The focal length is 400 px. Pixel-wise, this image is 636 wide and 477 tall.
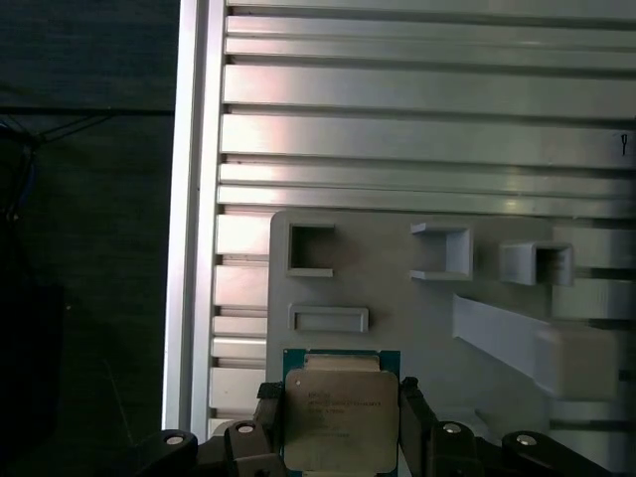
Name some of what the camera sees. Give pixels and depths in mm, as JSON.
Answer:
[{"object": "grey plastic fixture", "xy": [397, 329], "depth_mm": 300}]

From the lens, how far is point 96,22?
1.200 meters

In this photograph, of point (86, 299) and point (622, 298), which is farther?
point (86, 299)

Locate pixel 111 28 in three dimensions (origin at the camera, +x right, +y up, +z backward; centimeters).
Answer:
(-62.8, 65.9, -119.8)

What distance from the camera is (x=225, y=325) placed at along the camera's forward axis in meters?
0.309

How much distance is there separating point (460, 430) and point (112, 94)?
1361 mm

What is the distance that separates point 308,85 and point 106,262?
3.494ft

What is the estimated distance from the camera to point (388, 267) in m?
0.301

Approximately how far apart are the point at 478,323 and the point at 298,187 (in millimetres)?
163

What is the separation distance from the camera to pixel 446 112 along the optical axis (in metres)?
0.312

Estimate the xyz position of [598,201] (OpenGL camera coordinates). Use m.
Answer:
(0.224, 0.033, -0.310)

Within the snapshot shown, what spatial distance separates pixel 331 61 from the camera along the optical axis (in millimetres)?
315

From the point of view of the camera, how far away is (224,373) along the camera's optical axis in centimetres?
30.7

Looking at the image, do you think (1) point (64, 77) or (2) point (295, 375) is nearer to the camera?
(2) point (295, 375)

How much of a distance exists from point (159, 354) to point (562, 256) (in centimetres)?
113.0

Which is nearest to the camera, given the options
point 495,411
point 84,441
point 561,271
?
point 561,271

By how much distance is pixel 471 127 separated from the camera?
1.021 feet

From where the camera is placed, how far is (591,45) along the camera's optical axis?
312mm
